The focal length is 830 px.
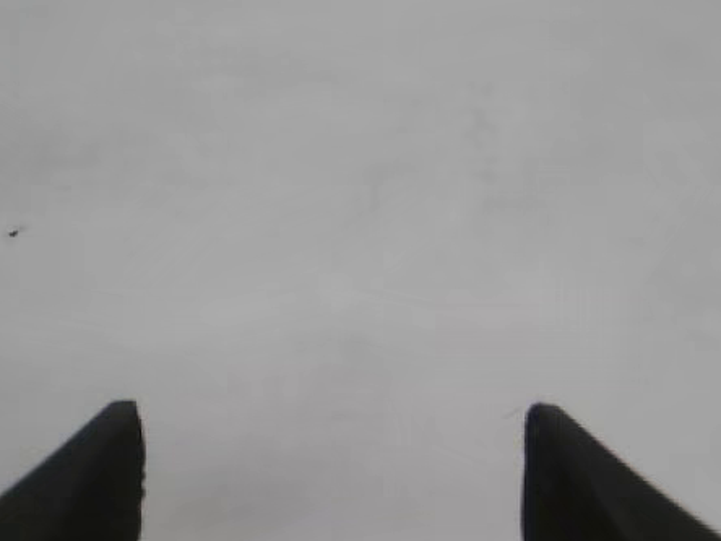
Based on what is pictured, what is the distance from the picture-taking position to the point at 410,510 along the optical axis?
0.350 m

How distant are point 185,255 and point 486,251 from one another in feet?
0.521

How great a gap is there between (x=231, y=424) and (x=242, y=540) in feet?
0.175

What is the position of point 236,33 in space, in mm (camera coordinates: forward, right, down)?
(563, -85, -162)

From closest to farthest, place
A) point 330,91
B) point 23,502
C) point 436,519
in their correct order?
point 23,502, point 436,519, point 330,91

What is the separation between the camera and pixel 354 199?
1.516ft

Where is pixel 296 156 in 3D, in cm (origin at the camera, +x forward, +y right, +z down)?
(48.4, -3.8, -6.7)

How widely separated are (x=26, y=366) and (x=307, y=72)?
0.827ft

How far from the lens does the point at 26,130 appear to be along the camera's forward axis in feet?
1.675

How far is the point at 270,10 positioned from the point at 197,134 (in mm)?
129

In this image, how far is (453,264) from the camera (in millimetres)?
430

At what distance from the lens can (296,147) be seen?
0.490 meters

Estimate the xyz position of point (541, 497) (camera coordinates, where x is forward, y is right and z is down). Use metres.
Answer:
(0.113, 0.024, 0.030)

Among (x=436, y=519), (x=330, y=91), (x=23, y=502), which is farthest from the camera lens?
(x=330, y=91)

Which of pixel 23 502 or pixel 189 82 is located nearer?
pixel 23 502

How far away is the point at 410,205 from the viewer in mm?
457

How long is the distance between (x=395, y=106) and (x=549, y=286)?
0.159 metres

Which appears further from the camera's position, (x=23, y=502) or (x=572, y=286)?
(x=572, y=286)

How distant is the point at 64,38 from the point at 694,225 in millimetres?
422

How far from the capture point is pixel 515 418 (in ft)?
1.228

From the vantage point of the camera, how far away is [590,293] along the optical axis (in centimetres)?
41.5

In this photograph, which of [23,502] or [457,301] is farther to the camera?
[457,301]

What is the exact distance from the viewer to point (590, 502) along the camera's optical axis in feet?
0.317
